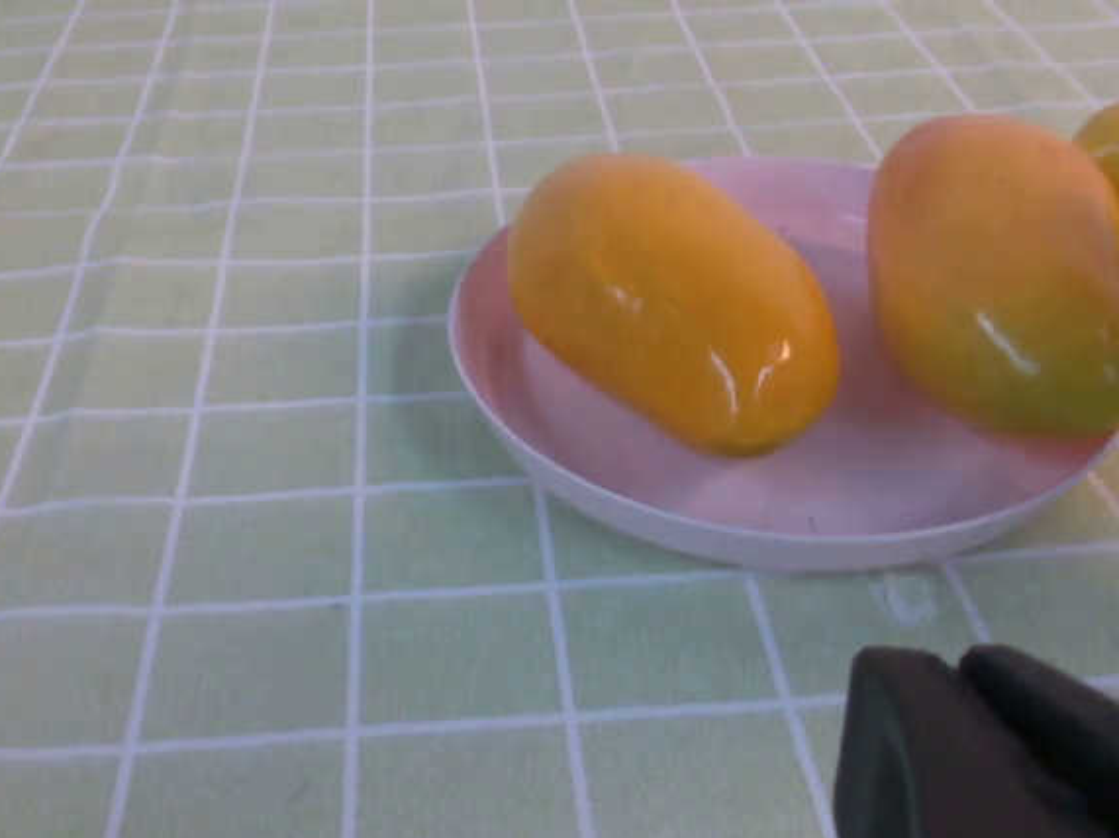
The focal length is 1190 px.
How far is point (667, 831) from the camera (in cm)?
24.3
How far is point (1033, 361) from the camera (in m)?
0.286
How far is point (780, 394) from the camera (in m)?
0.283
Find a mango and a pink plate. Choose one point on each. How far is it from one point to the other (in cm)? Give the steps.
Mango: at (659, 292), depth: about 29.8 cm
Pink plate: at (890, 480), depth: about 31.6 cm
Offset across the image: about 7.9 cm
Depth offset = 31.6 - 29.8 = 1.8 cm
Distance = sqrt(offset across the image^2 + depth offset^2) = sqrt(7.9^2 + 1.8^2) = 8.1 cm
